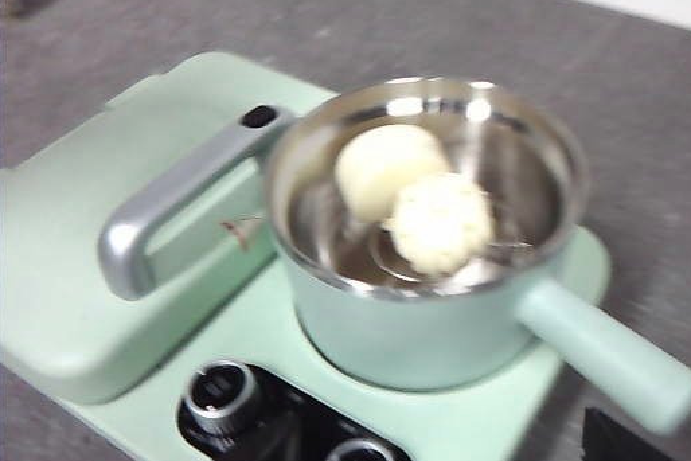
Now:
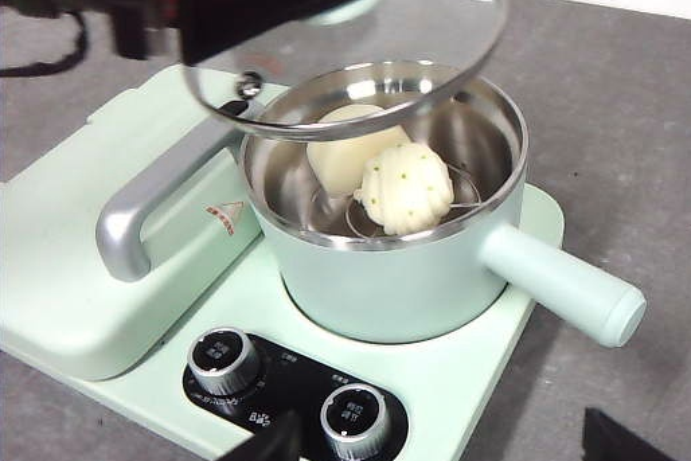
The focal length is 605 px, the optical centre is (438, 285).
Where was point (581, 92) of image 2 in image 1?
[631, 115]
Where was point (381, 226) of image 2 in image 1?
[408, 262]
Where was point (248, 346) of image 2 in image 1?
[251, 383]
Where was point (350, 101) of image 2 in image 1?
[390, 119]
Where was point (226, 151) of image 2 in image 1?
[250, 161]
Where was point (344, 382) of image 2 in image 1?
[352, 433]
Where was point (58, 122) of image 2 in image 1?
[79, 99]
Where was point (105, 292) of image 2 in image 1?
[102, 309]
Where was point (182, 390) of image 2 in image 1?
[175, 424]
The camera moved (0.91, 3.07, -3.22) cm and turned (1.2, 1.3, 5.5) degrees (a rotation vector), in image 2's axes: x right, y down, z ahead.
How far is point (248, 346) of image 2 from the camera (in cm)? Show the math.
Same point in image 1: (251, 383)
Lens distortion: small
Without the rotation = (251, 383) rotated by (-1.2, -1.3, -5.5) degrees = (246, 415)
Shift in y = 415 − 346 = 69 px
Pixels from centre = 415 − 285 = 130 px
Depth = (focal length × move down − pixels from centre × move ahead) ÷ shift = (605 × 3.07 − 130 × (-3.22)) ÷ 69 = (1857.35 − (-418.6)) ÷ 69 = 2275.95 ÷ 69 = 33.0 cm
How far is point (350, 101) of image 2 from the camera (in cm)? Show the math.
Same point in image 1: (390, 119)
Lens distortion: small
Without the rotation = (390, 119) rotated by (-1.2, -1.3, -5.5) degrees = (361, 138)
Shift in y = 138 − 101 = 37 px
Pixels from centre = 138 − 285 = -147 px
Depth = (focal length × move down − pixels from centre × move ahead) ÷ shift = (605 × 3.07 − (-147) × (-3.22)) ÷ 37 = (1857.35 − 473.34) ÷ 37 = 1384.01 ÷ 37 = 37.4 cm
